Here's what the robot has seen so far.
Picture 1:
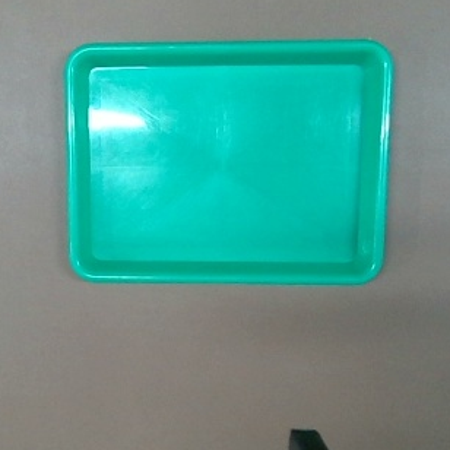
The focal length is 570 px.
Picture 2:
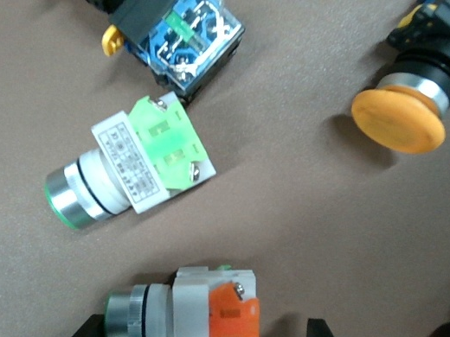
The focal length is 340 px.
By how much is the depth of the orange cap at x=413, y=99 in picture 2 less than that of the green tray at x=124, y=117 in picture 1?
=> 19.6 inches.
